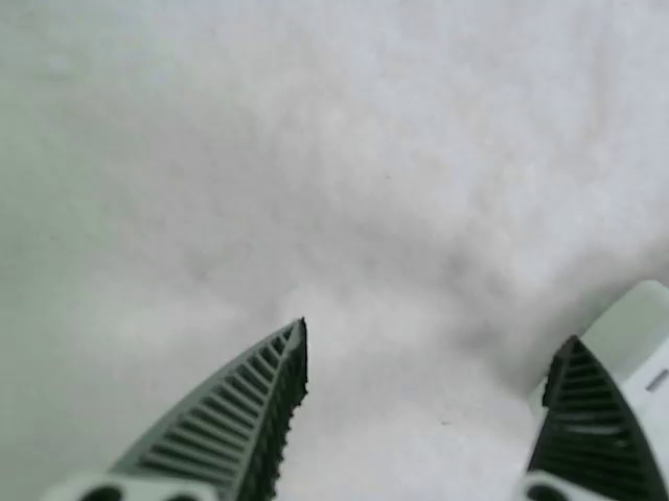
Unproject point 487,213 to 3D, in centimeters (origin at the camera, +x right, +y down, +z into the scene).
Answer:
(3.9, -1.0, 12.0)

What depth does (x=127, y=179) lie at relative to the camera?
0.120m

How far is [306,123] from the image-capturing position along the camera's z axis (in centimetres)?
11.4

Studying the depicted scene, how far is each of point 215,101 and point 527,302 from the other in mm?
96

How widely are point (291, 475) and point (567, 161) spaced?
122mm

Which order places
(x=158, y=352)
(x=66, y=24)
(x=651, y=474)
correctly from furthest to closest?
(x=158, y=352), (x=66, y=24), (x=651, y=474)

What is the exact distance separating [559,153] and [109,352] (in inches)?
5.24

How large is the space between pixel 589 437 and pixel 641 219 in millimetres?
61

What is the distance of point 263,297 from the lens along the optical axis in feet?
0.428

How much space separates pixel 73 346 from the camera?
0.137m

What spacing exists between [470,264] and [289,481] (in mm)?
91

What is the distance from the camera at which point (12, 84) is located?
0.113 m

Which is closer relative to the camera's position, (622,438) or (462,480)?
(622,438)

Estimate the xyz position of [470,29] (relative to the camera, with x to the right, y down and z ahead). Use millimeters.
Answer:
(30, -50, 106)

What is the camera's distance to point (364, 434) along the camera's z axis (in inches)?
5.71

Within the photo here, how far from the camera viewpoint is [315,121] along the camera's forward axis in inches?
4.48

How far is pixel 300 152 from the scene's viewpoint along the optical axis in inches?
4.59

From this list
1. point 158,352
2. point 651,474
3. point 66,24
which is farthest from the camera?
point 158,352

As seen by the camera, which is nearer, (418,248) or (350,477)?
(418,248)

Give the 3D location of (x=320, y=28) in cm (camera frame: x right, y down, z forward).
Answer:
(-0.3, -5.0, 10.7)

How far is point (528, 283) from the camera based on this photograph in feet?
0.416

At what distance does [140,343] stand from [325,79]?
0.090 m

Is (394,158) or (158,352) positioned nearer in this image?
(394,158)
